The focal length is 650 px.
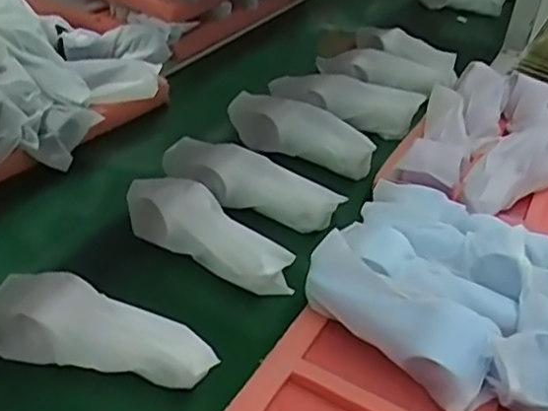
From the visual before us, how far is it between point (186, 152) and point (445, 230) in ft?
0.956

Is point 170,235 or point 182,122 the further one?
point 182,122

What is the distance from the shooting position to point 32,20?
0.770 m

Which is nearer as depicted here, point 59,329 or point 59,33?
point 59,329

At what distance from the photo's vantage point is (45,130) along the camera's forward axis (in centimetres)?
72.6

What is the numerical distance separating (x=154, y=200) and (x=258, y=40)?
1.925ft

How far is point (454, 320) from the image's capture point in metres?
0.503

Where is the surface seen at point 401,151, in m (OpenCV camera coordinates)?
(0.141, -0.060, 0.718)

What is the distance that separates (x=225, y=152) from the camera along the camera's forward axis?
0.704 meters

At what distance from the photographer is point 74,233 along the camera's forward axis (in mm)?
794

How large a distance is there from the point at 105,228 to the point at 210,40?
1.246 feet

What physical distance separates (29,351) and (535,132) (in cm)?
61.5

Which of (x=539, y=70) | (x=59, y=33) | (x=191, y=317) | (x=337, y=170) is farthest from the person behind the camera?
(x=539, y=70)

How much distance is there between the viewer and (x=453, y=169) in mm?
691

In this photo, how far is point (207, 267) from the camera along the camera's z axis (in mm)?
630

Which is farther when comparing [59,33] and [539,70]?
[539,70]

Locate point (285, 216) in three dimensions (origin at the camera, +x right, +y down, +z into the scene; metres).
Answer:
(0.012, 0.012, 0.700)

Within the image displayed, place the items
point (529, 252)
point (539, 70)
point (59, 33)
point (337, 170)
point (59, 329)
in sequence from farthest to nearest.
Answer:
point (539, 70) > point (59, 33) > point (337, 170) > point (529, 252) > point (59, 329)

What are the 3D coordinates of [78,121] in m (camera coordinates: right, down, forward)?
(-0.221, -0.094, 0.736)

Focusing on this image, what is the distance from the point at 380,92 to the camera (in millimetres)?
882

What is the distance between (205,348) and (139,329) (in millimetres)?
52

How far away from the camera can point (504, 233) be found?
1.987 ft

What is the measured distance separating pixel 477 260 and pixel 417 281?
0.070 metres
